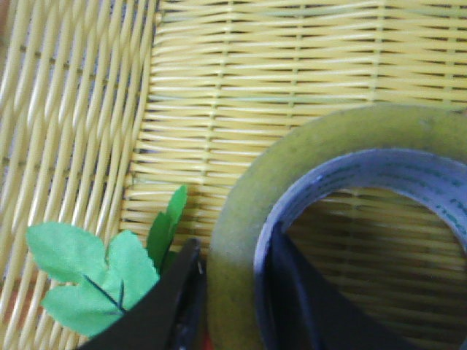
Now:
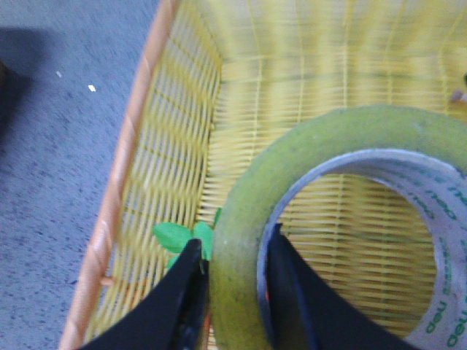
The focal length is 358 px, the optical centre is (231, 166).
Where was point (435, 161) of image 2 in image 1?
moved
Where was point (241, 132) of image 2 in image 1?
[195, 32]
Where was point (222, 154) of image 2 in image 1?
[166, 70]
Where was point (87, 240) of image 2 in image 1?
out of view
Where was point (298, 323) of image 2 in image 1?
on the gripper
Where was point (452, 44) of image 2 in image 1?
out of view
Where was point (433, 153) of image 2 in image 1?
moved
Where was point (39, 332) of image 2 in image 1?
out of view
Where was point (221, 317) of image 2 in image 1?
moved
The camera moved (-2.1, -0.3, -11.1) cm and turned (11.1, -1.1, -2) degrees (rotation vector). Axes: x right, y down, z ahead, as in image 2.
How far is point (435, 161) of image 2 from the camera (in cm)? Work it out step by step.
In image 1: it moved, so can't triangulate
Depth by eye ≈ 10.9 cm
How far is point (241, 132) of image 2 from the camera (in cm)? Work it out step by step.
In image 1: (195, 32)
Lens distortion: small
With the camera's turn undone = (195, 32) rotated by (-11.1, 1.1, 2) degrees = (207, 106)
Parallax in x = 207 − 241 = -34 px
Pixels from centre = 207 − 231 = -24 px
Depth = (focal length × move right − pixels from centre × move ahead) ÷ parallax = (358 × (-2.1) − (-24) × (-11.1)) ÷ (-34) = (-751.8 − 266.4) ÷ (-34) = -1018.2 ÷ (-34) = 29.9 cm
